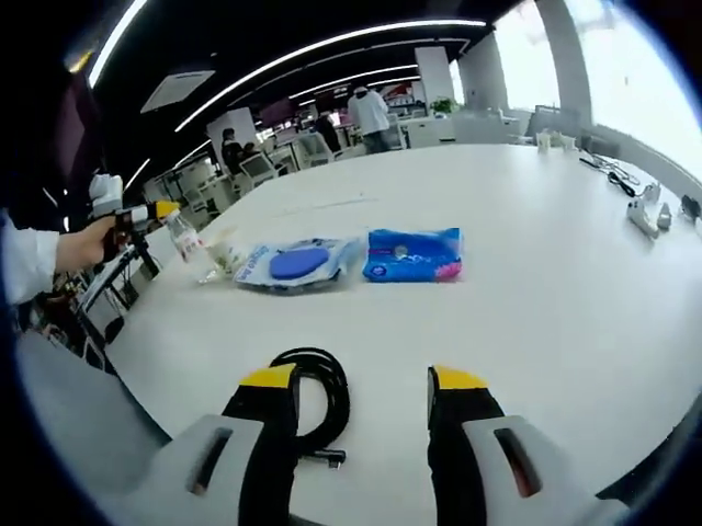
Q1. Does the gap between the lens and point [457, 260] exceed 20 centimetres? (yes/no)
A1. Yes

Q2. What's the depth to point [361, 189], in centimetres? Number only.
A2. 62

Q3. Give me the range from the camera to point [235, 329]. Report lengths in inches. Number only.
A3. 11

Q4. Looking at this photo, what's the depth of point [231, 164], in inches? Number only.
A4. 109

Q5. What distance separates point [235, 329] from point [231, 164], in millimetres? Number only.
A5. 3421

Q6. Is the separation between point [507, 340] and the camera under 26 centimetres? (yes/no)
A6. Yes

